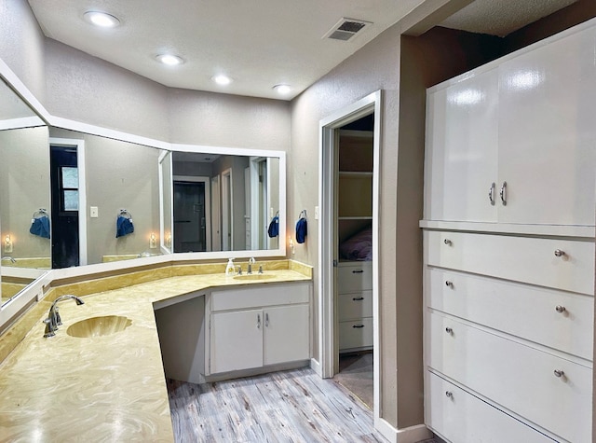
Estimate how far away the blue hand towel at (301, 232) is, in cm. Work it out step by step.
Edges: (301, 217), (301, 244)
True size ≈ 22.3 cm
Size in pixels = 244 - 217 = 27 px
Focal length ≈ 380 px
Distance from the camera = focal length * true size / size in pixels = 380 * 22.3 / 27 = 313.9 cm
